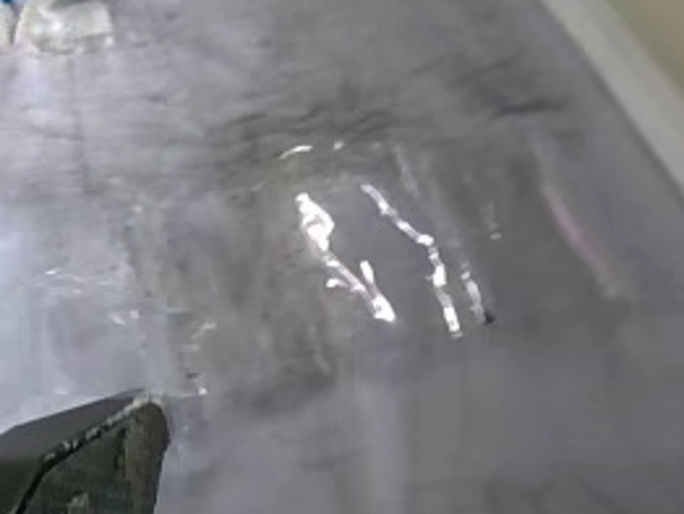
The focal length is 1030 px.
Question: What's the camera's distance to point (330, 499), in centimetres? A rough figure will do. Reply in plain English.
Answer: Point (330, 499) sits 10 centimetres from the camera.

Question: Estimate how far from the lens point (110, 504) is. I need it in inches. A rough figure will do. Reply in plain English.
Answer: Along the camera's viewing axis, point (110, 504) is 3 inches out.

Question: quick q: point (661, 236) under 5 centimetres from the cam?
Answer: No

